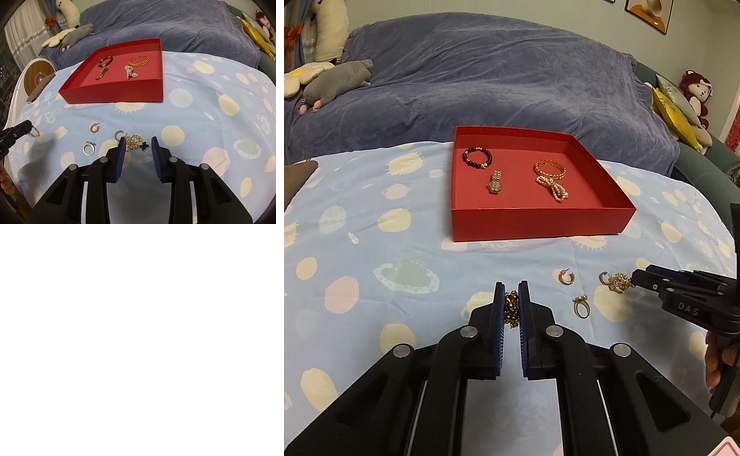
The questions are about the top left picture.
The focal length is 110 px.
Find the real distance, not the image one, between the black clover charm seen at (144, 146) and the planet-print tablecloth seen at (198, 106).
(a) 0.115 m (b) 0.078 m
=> (a) 0.115 m
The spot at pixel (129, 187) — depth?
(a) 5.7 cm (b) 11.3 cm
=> (b) 11.3 cm
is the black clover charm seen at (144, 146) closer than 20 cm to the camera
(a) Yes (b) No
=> (a) Yes
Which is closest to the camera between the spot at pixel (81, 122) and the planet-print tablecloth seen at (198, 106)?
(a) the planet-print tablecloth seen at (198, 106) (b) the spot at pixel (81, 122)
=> (a) the planet-print tablecloth seen at (198, 106)
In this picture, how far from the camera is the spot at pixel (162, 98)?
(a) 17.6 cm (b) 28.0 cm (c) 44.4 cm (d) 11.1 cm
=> (a) 17.6 cm
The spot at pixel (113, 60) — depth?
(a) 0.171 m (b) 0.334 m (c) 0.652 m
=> (b) 0.334 m
